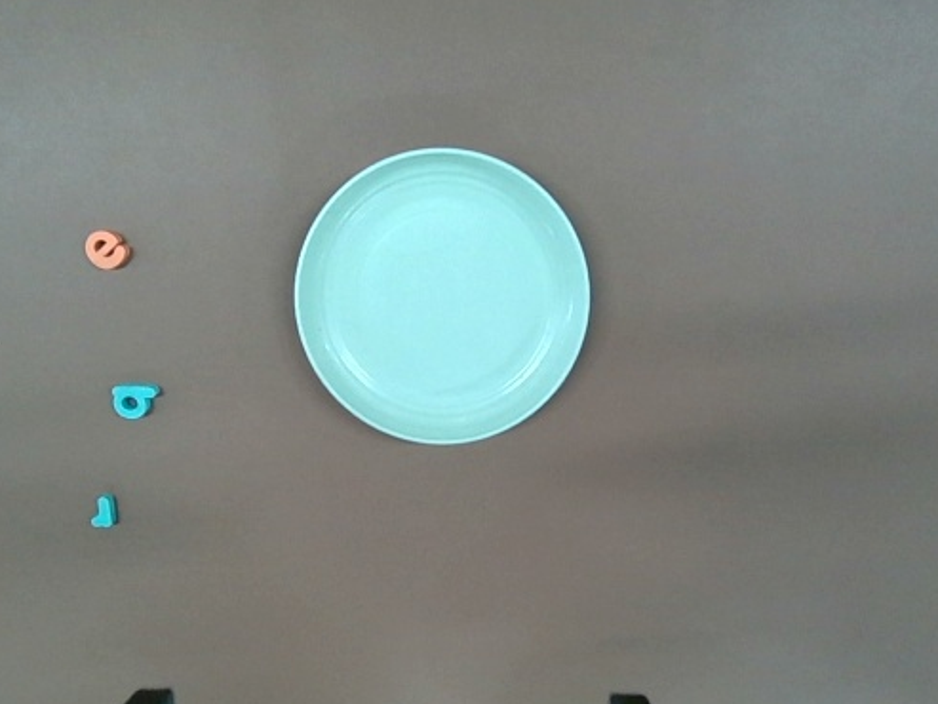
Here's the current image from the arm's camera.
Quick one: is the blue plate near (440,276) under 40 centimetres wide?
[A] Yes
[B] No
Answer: A
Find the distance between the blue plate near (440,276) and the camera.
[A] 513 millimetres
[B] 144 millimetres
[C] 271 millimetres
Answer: A
